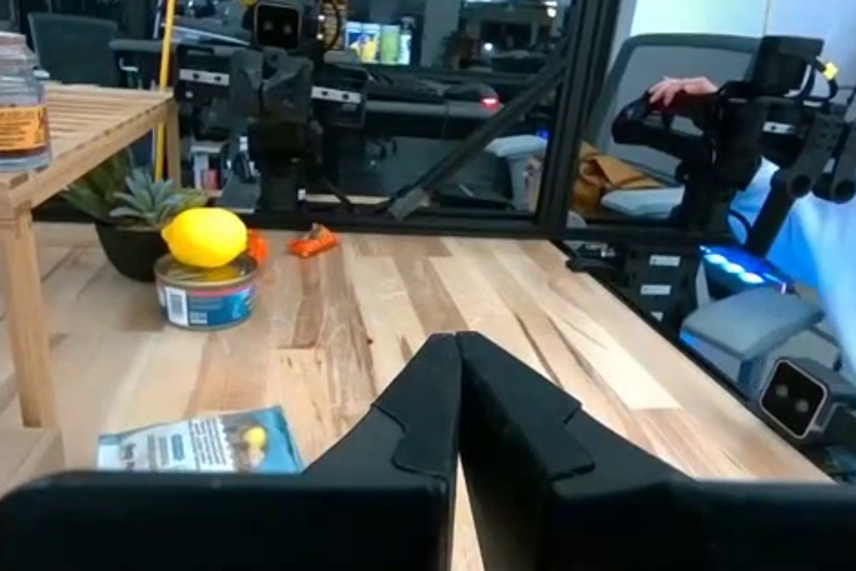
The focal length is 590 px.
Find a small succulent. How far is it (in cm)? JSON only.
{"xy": [153, 199], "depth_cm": 53.7}
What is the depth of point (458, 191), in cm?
87.0
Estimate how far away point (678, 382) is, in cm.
47.6
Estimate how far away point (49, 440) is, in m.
0.28
